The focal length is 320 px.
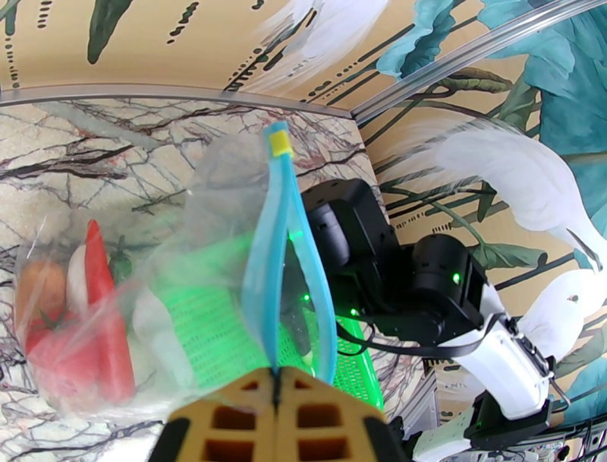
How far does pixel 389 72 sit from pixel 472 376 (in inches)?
32.38

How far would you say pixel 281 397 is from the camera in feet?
0.219

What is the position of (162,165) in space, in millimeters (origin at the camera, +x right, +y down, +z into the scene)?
(-168, -87, 418)

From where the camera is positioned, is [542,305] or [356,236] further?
[542,305]

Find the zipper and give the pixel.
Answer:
[262, 274]

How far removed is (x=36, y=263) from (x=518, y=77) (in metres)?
0.928

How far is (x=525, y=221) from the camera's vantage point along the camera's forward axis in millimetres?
555

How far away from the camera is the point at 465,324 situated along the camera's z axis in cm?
19.9

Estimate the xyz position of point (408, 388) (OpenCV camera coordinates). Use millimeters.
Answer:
(313, 399, 663)

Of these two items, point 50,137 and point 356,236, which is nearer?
point 356,236

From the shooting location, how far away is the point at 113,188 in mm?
364

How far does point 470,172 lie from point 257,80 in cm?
52.0

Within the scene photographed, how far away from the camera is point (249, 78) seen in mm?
523

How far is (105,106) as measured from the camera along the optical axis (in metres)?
0.379

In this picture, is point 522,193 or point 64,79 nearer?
point 64,79

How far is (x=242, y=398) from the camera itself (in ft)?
0.217

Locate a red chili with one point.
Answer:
[102, 305]

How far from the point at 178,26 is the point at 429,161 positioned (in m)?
0.636

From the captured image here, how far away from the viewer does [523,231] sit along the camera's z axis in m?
0.560
